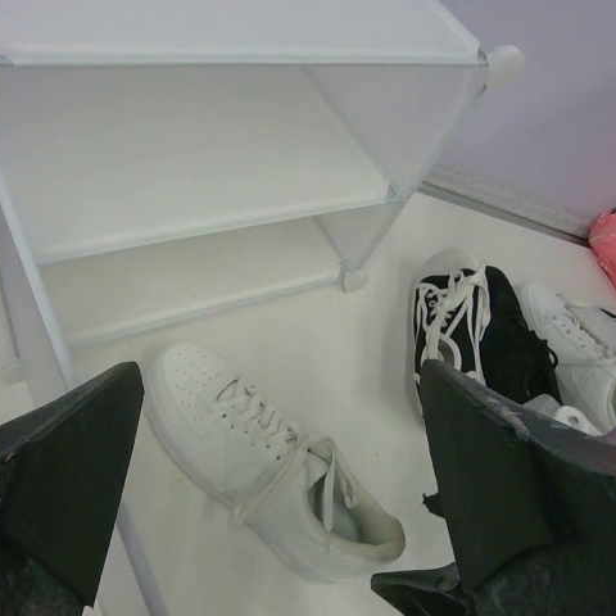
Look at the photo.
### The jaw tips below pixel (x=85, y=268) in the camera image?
Yes.

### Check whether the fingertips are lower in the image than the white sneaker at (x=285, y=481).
No.

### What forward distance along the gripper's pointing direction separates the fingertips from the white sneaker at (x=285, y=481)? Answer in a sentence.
The white sneaker at (x=285, y=481) lies ahead of the gripper tips, along the gripper axis, by 2.8 inches.

